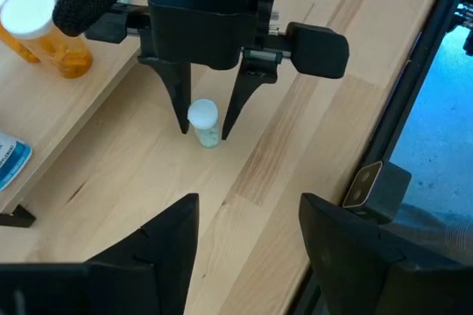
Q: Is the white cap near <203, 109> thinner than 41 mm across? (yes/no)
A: yes
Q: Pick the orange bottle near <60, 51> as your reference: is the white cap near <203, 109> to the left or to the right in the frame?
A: right
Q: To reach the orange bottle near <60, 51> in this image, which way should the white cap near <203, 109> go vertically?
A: up
